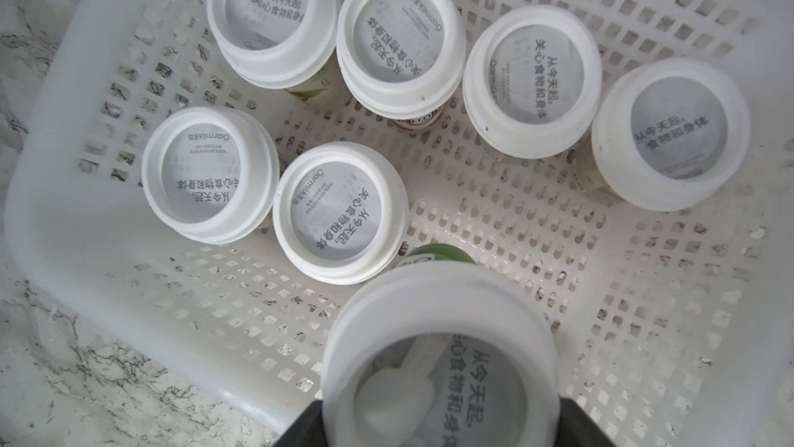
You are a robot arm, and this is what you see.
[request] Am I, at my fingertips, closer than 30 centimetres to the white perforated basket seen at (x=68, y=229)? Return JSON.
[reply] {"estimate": true}
